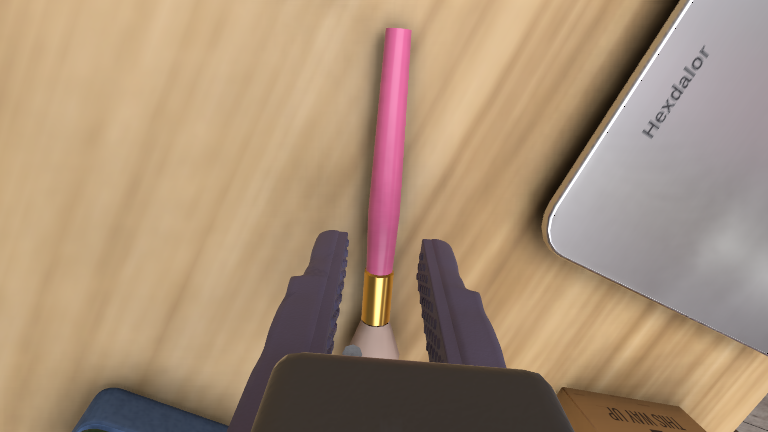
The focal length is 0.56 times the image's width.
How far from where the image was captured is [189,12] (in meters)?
0.154

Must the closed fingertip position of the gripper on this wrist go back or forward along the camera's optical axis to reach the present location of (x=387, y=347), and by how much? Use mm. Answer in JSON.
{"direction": "forward", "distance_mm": 32}

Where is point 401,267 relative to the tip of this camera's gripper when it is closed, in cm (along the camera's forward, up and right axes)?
(4.1, -1.0, 0.9)

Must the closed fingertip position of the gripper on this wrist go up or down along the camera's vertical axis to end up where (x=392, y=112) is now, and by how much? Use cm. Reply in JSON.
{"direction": "up", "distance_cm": 5.5}

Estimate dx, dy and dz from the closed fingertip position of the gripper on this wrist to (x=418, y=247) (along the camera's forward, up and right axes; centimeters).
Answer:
(3.9, 0.0, 1.7)

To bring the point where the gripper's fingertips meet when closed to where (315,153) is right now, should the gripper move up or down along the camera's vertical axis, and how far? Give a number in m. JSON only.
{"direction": "up", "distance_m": 0.041}

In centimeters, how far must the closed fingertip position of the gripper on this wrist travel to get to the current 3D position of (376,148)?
4.2

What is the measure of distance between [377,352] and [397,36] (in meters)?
0.133

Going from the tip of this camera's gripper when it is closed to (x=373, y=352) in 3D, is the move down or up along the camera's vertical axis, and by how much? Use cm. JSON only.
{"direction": "down", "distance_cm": 4.7}

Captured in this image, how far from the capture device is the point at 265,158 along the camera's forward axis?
17.7cm

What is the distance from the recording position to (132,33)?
15.2cm

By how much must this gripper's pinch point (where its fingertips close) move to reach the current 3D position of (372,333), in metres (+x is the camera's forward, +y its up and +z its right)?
(0.029, -0.038, -0.005)

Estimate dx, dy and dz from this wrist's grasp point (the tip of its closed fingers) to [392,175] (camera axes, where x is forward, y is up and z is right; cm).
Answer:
(0.7, 3.1, 0.4)

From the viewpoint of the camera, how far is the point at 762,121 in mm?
200

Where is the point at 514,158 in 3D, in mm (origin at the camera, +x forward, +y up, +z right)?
(201, 26, 60)

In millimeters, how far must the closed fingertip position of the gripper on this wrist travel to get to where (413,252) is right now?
42

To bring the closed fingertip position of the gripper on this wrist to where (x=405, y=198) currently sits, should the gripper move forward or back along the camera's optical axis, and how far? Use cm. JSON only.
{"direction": "forward", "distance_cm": 2.9}

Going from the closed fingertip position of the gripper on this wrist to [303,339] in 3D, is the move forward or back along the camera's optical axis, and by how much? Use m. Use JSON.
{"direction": "back", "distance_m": 0.068}
